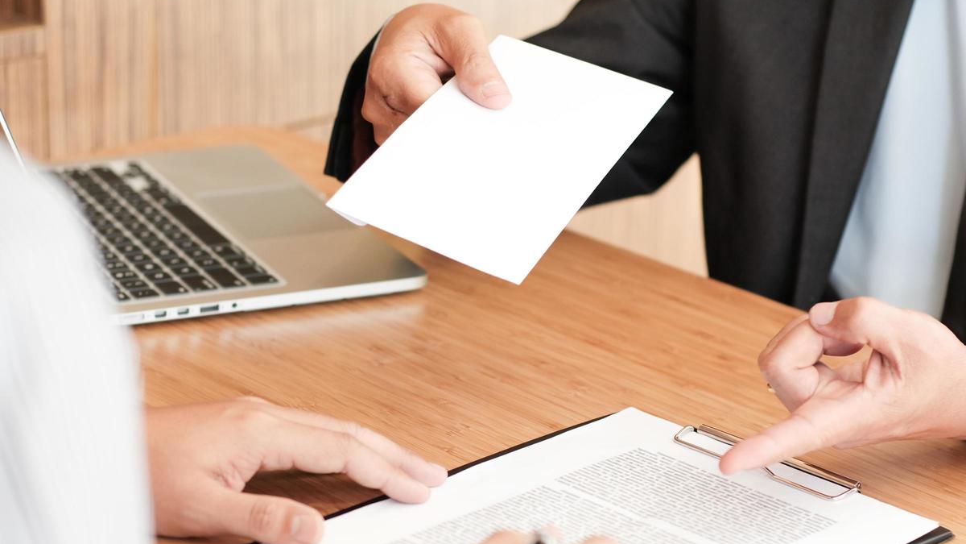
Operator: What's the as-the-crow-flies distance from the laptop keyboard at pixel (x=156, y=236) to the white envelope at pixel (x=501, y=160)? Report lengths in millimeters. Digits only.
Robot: 276
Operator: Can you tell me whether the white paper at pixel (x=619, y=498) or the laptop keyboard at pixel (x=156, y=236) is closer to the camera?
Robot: white paper
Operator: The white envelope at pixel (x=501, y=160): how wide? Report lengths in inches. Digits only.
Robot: 4.3
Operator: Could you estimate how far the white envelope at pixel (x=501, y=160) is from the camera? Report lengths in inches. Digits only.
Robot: 45.1
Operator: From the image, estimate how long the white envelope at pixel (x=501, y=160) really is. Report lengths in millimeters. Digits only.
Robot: 192
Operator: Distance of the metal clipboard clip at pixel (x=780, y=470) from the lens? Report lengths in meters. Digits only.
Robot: 1.062
